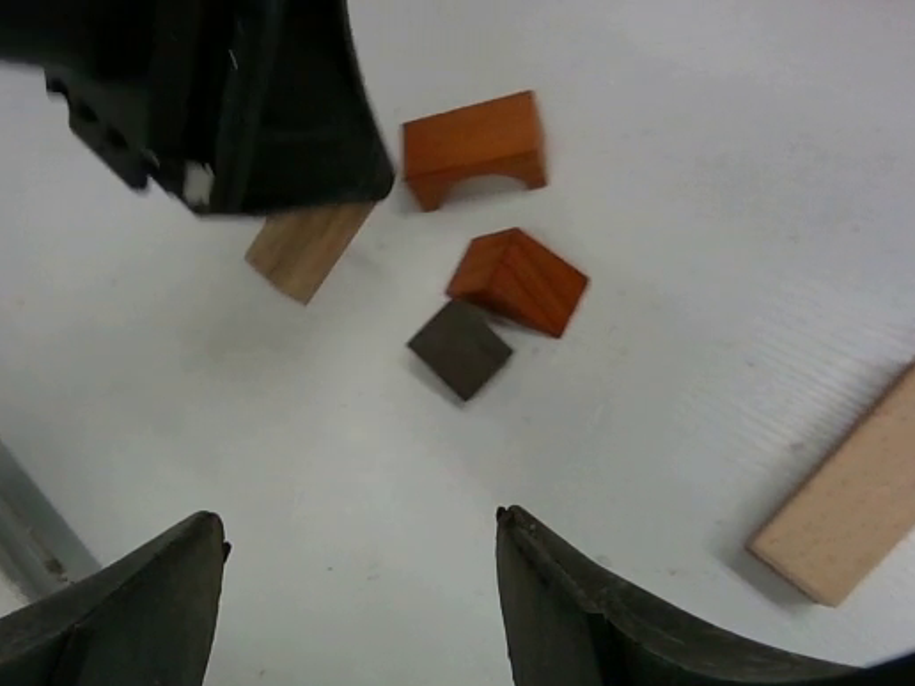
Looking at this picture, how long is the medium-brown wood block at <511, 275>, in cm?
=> ~5 cm
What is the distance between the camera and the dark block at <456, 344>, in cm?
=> ~29 cm
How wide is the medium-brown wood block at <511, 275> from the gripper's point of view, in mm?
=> ~32 mm
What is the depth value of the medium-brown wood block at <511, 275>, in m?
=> ~0.28 m
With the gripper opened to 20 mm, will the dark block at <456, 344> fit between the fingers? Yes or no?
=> no
